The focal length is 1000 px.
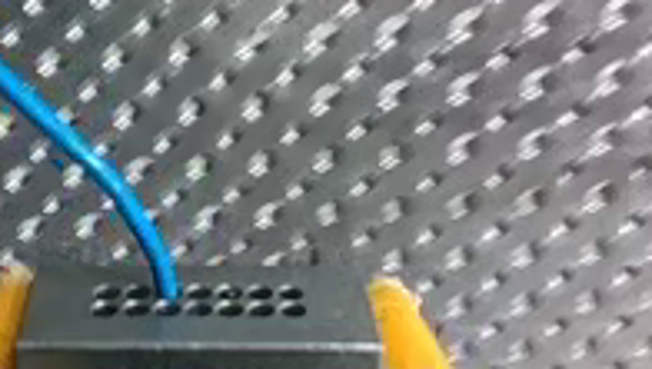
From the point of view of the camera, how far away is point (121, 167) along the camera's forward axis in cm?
31.3

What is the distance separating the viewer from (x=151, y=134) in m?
0.31

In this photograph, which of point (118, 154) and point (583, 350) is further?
point (583, 350)

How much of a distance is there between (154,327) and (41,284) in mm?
17

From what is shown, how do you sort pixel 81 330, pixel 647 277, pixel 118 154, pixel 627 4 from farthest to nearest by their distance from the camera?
pixel 647 277
pixel 118 154
pixel 627 4
pixel 81 330

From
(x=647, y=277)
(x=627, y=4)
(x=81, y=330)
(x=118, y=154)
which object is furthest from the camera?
(x=647, y=277)

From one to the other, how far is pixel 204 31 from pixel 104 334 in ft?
0.61

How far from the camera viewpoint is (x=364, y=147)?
0.31 meters

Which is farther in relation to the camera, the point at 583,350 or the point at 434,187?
the point at 583,350

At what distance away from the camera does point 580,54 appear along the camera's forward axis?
11.58 inches

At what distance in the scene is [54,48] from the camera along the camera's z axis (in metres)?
0.29

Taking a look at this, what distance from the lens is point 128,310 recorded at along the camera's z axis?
115 mm

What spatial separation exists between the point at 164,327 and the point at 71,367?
0.038ft

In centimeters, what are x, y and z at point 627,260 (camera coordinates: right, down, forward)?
(9.4, 2.4, 33.4)

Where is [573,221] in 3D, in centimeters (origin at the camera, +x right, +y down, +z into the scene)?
(7.6, 1.1, 32.6)

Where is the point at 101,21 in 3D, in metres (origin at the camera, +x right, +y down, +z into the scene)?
(-0.065, -0.048, 0.285)

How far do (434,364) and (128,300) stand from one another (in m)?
0.04

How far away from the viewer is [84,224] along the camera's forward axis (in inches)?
12.91

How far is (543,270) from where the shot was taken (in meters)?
0.34

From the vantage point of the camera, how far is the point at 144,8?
0.928 ft

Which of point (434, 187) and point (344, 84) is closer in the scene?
point (344, 84)

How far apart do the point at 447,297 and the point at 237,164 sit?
0.280 feet

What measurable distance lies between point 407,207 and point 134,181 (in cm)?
8.7
